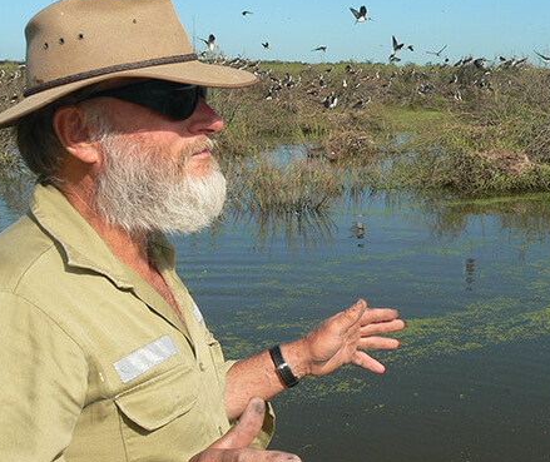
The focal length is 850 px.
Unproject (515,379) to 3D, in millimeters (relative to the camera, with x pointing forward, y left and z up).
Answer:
(5126, -1451, -900)

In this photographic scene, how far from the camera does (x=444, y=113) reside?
632 inches

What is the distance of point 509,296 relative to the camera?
22.4ft

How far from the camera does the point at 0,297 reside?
5.00 feet

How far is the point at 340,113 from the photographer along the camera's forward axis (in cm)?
2150

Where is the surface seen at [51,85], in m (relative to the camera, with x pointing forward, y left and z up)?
(1.91, 0.49, 0.32)

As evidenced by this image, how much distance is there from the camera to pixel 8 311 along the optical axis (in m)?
1.52

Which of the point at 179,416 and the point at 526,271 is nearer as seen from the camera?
the point at 179,416

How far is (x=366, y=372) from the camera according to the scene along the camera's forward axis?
5.44 meters

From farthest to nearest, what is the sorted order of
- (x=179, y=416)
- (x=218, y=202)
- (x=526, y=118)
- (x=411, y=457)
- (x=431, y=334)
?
(x=526, y=118) > (x=431, y=334) > (x=411, y=457) > (x=218, y=202) > (x=179, y=416)

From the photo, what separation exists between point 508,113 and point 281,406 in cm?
942

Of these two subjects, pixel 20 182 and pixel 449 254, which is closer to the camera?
pixel 449 254

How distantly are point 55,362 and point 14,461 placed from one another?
0.59 feet

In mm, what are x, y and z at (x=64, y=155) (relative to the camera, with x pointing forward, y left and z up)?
(2026, 490, 176)

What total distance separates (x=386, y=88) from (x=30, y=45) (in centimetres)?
2738

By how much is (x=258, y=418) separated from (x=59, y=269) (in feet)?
1.62

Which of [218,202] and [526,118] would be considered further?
[526,118]

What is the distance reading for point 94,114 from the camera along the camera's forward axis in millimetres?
1972

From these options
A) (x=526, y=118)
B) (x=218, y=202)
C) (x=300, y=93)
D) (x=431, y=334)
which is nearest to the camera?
(x=218, y=202)

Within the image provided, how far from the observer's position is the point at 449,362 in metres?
5.45

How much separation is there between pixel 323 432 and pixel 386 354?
1.22 meters

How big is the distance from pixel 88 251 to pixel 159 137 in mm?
366

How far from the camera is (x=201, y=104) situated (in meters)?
2.11
